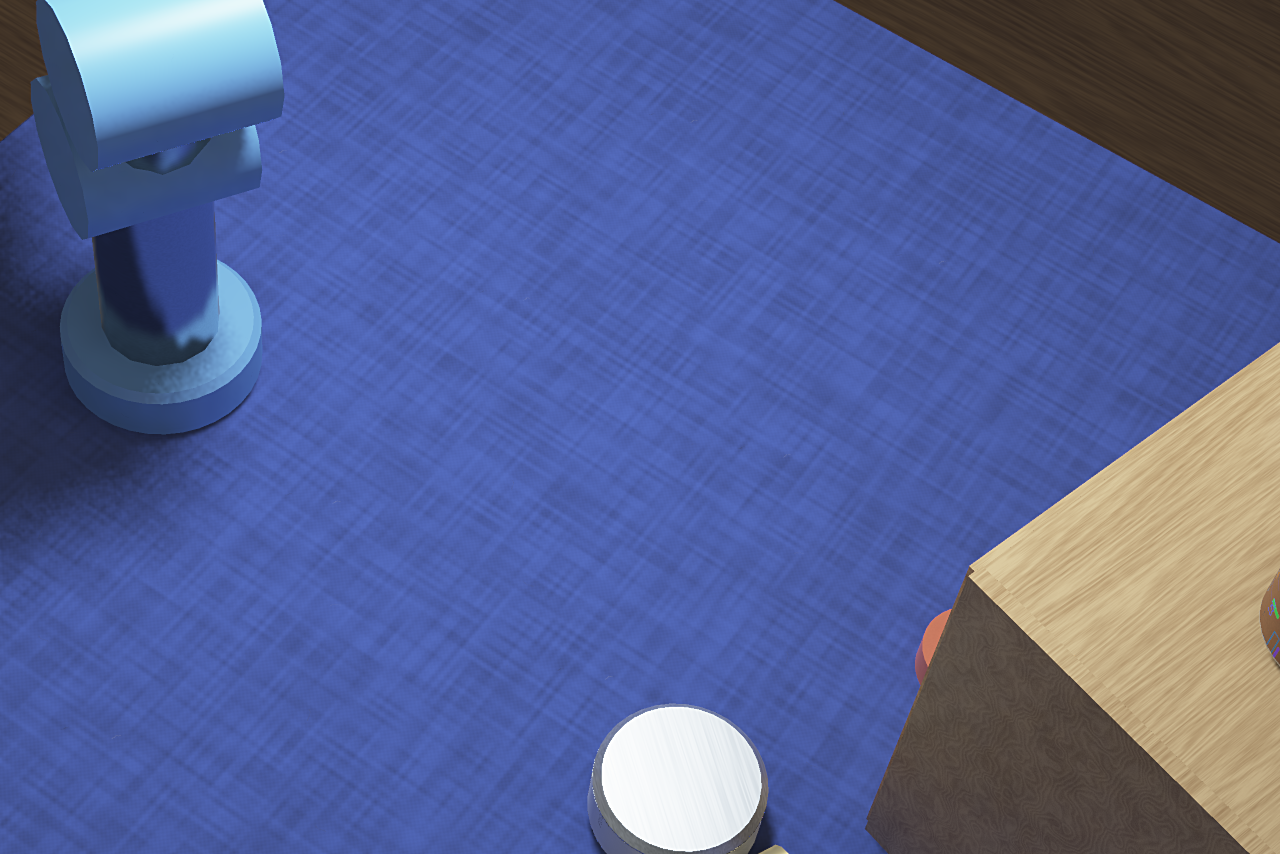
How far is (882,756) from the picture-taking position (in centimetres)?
123.4

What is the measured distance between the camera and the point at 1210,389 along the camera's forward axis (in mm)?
1394

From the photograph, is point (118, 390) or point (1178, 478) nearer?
point (1178, 478)

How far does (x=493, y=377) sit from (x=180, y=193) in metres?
0.24

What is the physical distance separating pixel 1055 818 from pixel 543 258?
48.7 centimetres

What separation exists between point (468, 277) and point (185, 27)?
0.34m

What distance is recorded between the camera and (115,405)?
4.194 ft

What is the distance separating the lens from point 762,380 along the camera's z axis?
4.471 ft

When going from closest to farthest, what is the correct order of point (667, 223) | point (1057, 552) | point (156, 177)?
point (1057, 552) < point (156, 177) < point (667, 223)

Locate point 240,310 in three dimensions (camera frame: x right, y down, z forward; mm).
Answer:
(-212, -62, 1308)

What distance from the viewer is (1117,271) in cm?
143.8

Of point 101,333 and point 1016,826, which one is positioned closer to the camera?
point 1016,826

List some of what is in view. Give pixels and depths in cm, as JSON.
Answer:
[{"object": "can", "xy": [677, 784], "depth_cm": 117.3}]

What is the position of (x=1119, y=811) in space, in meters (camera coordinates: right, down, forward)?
(0.198, 0.159, 1.017)

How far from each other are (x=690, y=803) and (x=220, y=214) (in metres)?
0.45

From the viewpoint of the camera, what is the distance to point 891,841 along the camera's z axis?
1.19 meters

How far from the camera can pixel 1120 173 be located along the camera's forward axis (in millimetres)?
1483

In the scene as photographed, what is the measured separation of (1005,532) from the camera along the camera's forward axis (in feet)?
4.33
